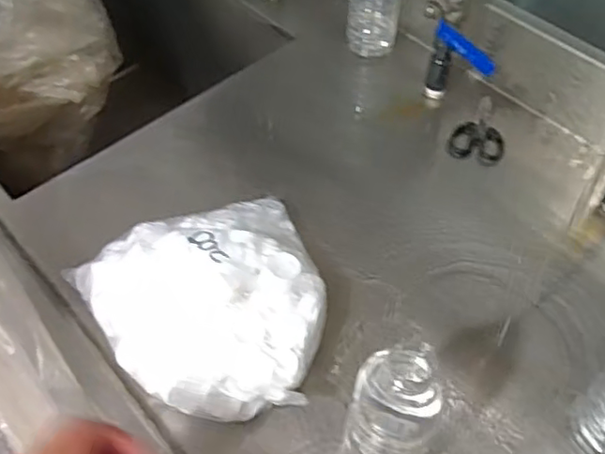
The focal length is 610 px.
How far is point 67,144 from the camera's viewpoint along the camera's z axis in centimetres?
101.1

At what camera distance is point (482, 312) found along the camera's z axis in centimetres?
59.0

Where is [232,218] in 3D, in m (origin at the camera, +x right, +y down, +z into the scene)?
(-0.068, -0.009, 0.590)

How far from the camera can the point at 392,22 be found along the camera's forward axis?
0.799 metres

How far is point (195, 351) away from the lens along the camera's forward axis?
510 mm

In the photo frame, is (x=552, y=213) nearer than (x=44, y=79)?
Yes

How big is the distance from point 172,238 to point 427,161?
0.411 metres

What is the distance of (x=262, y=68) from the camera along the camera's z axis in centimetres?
80.1

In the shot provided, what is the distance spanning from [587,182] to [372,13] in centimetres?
34.2

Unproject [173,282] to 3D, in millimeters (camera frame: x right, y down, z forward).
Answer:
(-110, 48, 522)

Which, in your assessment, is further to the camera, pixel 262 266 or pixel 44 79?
pixel 44 79

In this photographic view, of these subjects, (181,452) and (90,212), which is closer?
(181,452)

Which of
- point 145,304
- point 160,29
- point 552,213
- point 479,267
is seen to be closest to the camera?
point 145,304

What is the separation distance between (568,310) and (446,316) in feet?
0.379

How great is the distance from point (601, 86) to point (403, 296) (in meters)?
0.341

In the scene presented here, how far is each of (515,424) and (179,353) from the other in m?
0.295

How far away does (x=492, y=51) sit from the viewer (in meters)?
0.778

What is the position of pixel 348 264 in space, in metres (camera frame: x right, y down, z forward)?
(0.047, 0.038, 0.623)

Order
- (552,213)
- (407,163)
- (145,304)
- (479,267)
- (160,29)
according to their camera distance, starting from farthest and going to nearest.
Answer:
(160,29) → (407,163) → (552,213) → (479,267) → (145,304)

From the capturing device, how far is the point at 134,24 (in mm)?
1229

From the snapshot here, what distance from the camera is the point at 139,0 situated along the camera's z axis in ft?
3.961

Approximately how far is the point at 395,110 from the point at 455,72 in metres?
0.101

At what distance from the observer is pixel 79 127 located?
40.05 inches
